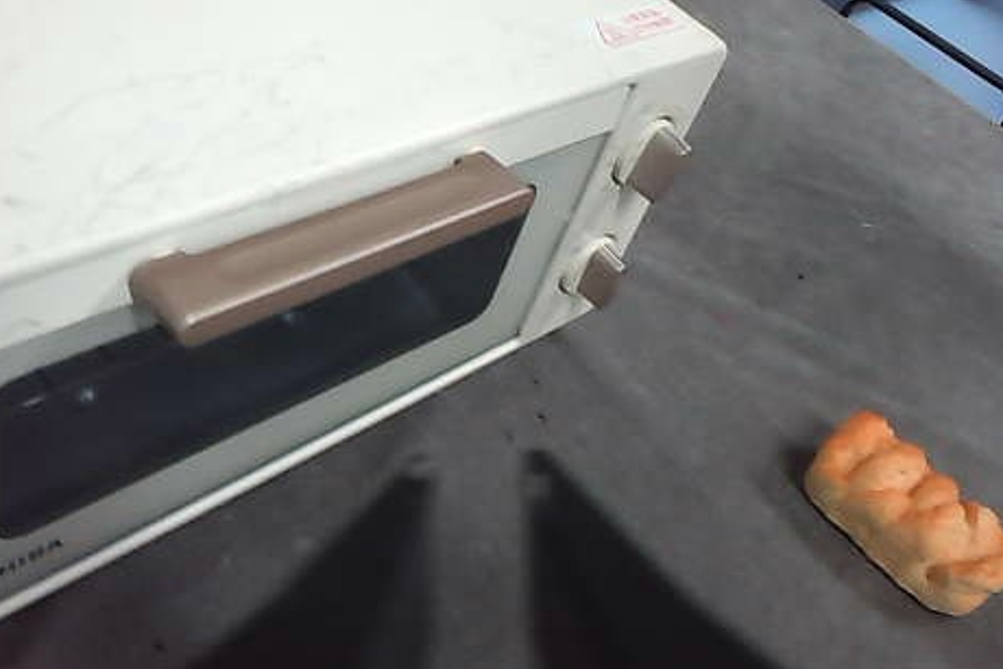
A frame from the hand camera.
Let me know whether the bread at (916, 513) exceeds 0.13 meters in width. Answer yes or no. No.
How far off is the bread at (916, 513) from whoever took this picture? The estimated depth of the bread at (916, 513) from the camera is 0.489 meters.
